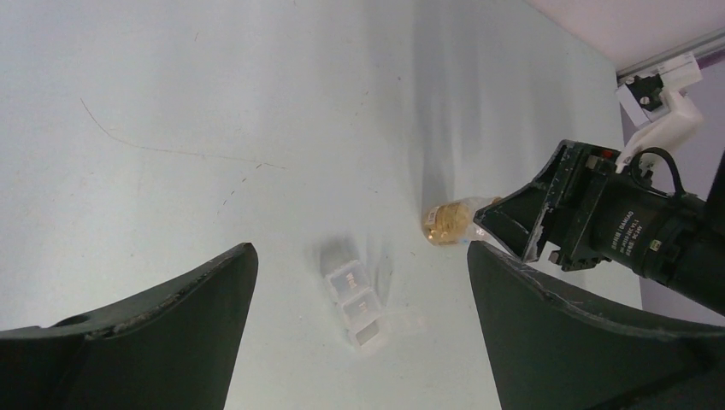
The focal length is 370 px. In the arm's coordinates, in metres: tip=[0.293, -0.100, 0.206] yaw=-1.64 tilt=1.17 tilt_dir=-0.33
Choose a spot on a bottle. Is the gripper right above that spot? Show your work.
Bottle: pixel (451, 228)
Going straight down, the gripper lands at: (243, 271)
Offset right in the picture ≈ 0.205 m
Offset up in the picture ≈ 0.048 m
Picture right, in the arm's axes = (cos(yaw), sin(yaw)) = (cos(-1.64), sin(-1.64)) = (-0.069, -0.998)
Picture up, in the arm's axes = (-sin(yaw), cos(yaw)) = (0.998, -0.069)
Move = offset right × picture right + offset up × picture up = 0.205 × (-0.069, -0.998) + 0.048 × (0.998, -0.069) = (0.034, -0.208) m
Goal = tip + move = (0.293, -0.100) + (0.034, -0.208) = (0.327, -0.308) m
Distance to move = √(0.034² + (-0.208)²) = 0.211 m
Lined up (within 0.02 m)? 0.211 ≥ 0.02, so no
